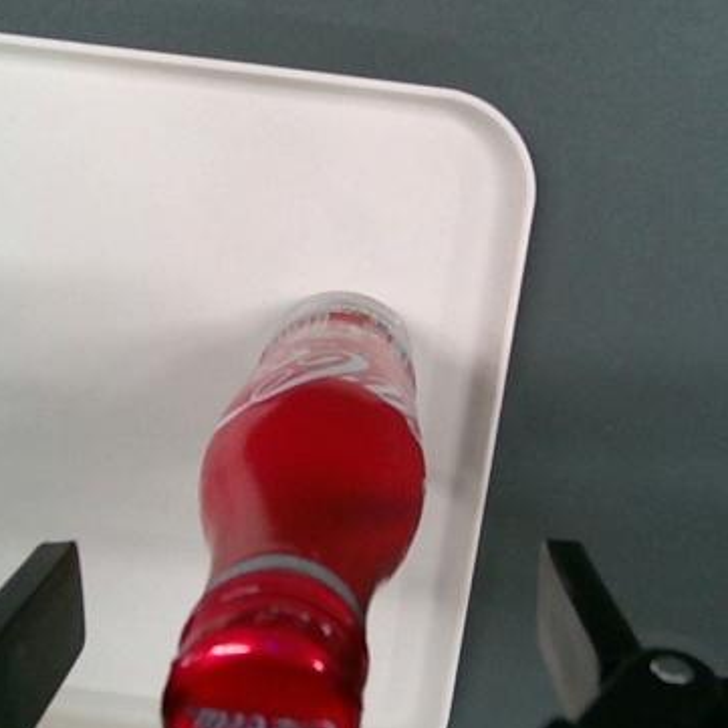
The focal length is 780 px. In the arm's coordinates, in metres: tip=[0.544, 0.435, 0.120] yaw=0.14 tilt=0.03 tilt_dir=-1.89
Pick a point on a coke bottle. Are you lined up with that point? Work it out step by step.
Coke bottle: at (315, 489)
Spot straight below the gripper: (303, 556)
Error right in the picture ≈ 0.003 m
Error up in the picture ≈ 0.017 m
Picture right, in the arm's axes = (cos(yaw), sin(yaw)) = (cos(0.14), sin(0.14)) = (0.990, 0.140)
Picture up, in the arm's axes = (-sin(yaw), cos(yaw)) = (-0.140, 0.990)
Move = error right × picture right + error up × picture up = 0.003 × (0.990, 0.140) + 0.017 × (-0.140, 0.990) = (0.001, 0.017) m
New position = tip + move = (0.544, 0.435) + (0.001, 0.017) = (0.545, 0.452) m
Length of the move = √(0.001² + 0.017²) = 0.017 m
Lined up (within 0.02 m)? 0.017 < 0.02, so yes
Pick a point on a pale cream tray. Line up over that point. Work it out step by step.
Pale cream tray: at (1, 210)
Spot straight below the gripper: (303, 556)
Error right in the picture ≈ -0.120 m
Error up in the picture ≈ 0.063 m
Picture right, in the arm's axes = (cos(yaw), sin(yaw)) = (cos(0.14), sin(0.14)) = (0.990, 0.140)
Picture up, in the arm's axes = (-sin(yaw), cos(yaw)) = (-0.140, 0.990)
Move = error right × picture right + error up × picture up = -0.120 × (0.990, 0.140) + 0.063 × (-0.140, 0.990) = (-0.128, 0.046) m
New position = tip + move = (0.544, 0.435) + (-0.128, 0.046) = (0.416, 0.481) m
Length of the move = √((-0.128)² + 0.046²) = 0.136 m
Lined up already (within 0.02 m)? 0.136 ≥ 0.02, so no
